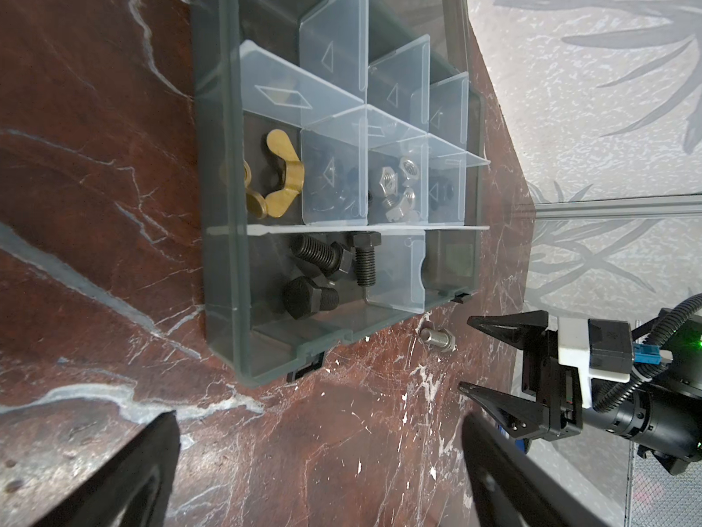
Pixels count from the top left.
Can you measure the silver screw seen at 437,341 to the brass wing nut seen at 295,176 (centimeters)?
26.4 cm
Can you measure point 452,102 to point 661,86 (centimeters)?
45.1 cm
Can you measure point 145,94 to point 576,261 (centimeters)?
93.6 cm
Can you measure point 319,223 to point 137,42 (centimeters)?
12.3 cm
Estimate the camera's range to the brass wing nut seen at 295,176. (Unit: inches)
7.0 in
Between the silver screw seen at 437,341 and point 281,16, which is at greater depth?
the silver screw seen at 437,341
